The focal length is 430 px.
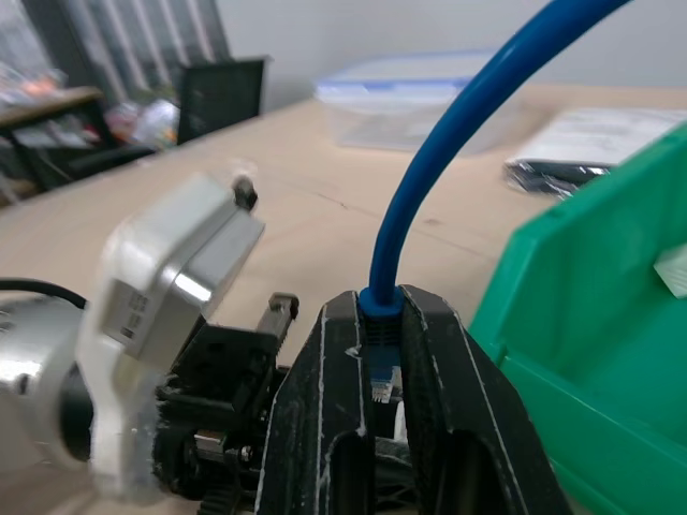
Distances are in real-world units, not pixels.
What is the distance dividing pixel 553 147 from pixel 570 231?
0.213 metres

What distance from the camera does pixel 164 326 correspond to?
110 millimetres

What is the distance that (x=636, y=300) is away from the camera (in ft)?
0.666

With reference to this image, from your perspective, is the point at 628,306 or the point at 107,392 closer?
the point at 107,392

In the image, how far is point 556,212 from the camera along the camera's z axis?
0.160 metres

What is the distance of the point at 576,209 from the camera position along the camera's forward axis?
0.161m

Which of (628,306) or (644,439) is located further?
(628,306)

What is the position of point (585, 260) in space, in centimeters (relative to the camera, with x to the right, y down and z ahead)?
(10.1, 0.1, 17.0)

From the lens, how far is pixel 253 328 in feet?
0.776

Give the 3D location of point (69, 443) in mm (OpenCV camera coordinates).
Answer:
(-91, 63, 142)

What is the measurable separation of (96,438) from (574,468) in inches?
5.48

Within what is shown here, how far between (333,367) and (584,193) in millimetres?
152

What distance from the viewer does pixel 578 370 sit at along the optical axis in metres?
0.176

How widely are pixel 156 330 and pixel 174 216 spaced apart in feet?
0.101

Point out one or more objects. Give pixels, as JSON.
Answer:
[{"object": "thin light-blue network cable", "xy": [451, 140]}]

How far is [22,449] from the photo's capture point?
0.144 m

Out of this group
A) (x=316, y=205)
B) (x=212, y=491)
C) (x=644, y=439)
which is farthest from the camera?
(x=316, y=205)

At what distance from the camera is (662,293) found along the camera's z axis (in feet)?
0.677
